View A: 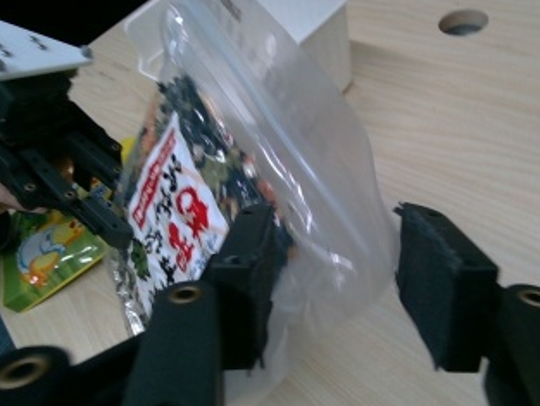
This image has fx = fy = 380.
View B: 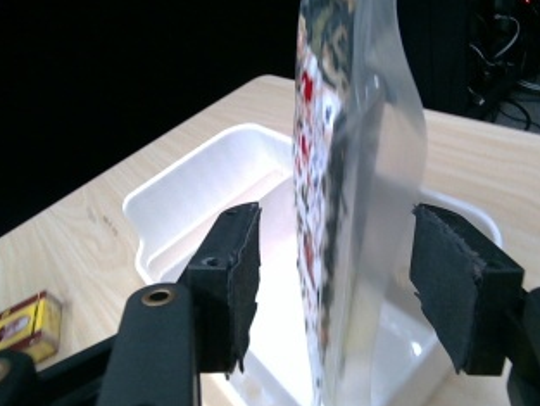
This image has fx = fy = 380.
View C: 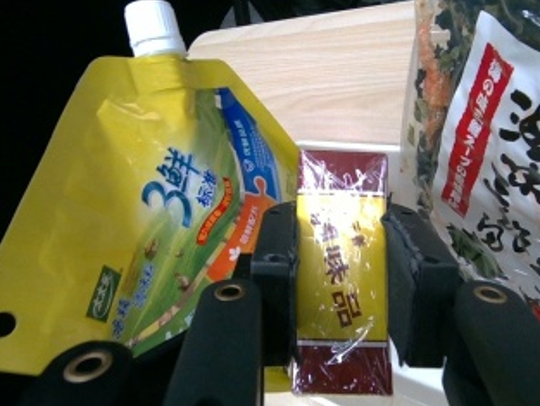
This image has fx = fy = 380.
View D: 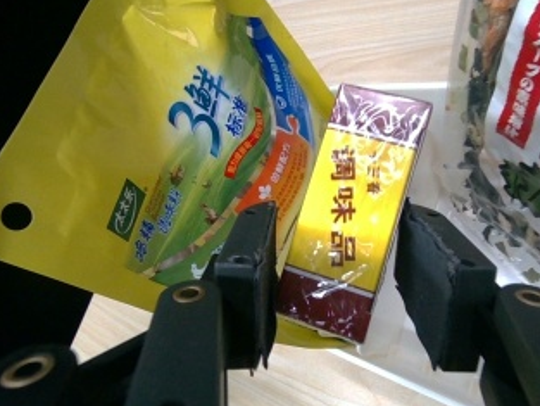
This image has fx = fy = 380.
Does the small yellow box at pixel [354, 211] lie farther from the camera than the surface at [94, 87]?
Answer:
No
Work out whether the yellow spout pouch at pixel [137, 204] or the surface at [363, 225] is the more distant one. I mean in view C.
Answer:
The yellow spout pouch at pixel [137, 204]
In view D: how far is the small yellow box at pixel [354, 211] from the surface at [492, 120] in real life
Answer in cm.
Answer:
Around 9.2 cm
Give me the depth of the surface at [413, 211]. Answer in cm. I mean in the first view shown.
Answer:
Around 8.9 cm
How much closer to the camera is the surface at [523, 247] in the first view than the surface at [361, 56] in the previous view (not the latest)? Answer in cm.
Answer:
11.6 cm
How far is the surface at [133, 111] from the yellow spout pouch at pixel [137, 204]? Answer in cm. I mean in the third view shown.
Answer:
Around 3.6 cm
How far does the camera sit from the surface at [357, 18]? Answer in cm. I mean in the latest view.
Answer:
Around 35.4 cm
